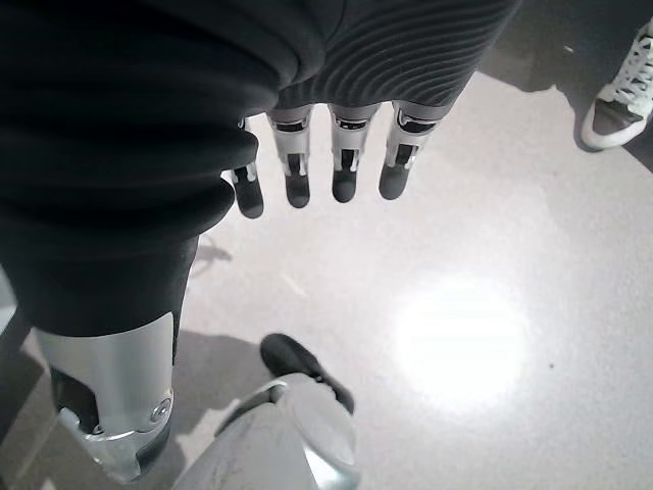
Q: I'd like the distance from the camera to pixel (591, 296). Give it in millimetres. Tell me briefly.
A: From the lens, pixel (591, 296) is about 555 mm away.
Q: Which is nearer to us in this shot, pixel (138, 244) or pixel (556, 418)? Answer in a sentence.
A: The nearer to the camera, of pixel (138, 244) and pixel (556, 418), is pixel (138, 244).
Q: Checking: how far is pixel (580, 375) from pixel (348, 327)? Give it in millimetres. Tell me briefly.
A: The 3D distance between pixel (580, 375) and pixel (348, 327) comes to 401 mm.
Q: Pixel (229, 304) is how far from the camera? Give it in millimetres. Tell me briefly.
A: The z-distance from the camera to pixel (229, 304) is 597 mm.
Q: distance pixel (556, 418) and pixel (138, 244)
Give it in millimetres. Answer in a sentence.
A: Measured point to point, pixel (556, 418) and pixel (138, 244) are 697 mm apart.
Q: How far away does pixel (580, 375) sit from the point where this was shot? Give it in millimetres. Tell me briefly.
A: The camera depth at pixel (580, 375) is 532 mm.
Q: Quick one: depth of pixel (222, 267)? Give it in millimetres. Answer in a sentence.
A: Seen from the camera, pixel (222, 267) lies at a depth of 609 mm.
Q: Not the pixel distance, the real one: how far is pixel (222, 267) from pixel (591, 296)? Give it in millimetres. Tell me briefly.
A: distance from pixel (222, 267) to pixel (591, 296) is roughly 676 mm
